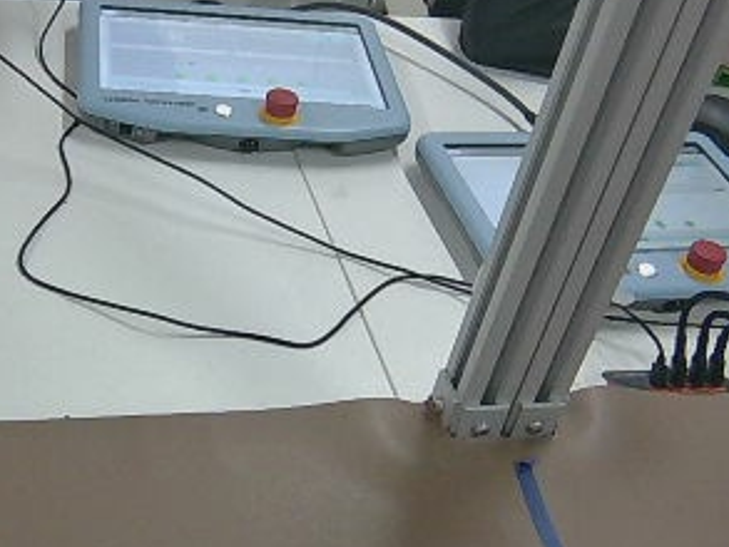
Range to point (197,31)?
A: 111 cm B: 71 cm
A
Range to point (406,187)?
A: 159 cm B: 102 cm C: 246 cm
B
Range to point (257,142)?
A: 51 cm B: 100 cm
B
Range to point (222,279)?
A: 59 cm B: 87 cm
B
